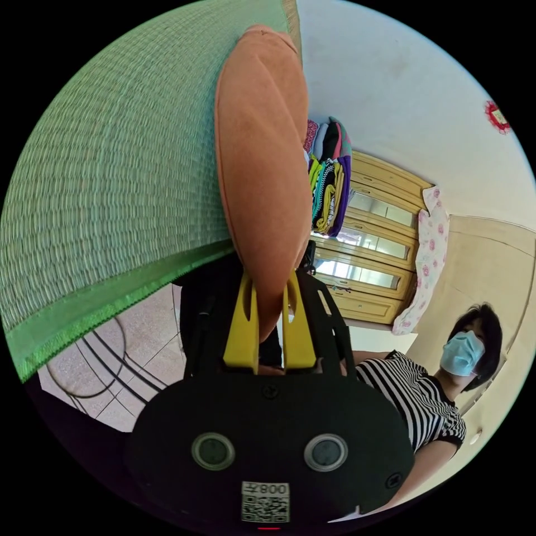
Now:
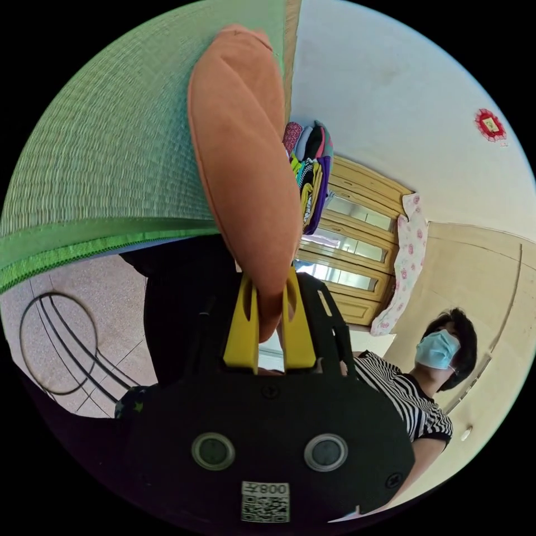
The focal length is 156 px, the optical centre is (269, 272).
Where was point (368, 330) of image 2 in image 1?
[390, 329]
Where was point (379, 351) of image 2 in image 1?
[404, 351]
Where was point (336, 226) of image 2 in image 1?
[358, 224]
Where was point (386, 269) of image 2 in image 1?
[408, 266]
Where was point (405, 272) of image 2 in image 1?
[427, 269]
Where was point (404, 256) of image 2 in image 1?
[425, 252]
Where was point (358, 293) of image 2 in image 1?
[380, 292]
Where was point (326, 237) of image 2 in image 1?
[346, 233]
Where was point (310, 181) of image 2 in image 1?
[332, 182]
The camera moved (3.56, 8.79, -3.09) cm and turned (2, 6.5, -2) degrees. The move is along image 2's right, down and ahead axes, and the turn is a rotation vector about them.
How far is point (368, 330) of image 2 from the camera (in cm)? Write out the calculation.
In image 1: (390, 329)
Lens distortion: too large to triangulate
Depth by eye ≈ 208.0 cm
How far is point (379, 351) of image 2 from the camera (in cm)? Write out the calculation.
In image 1: (404, 351)
Lens distortion: too large to triangulate
Depth by eye ≈ 210.7 cm
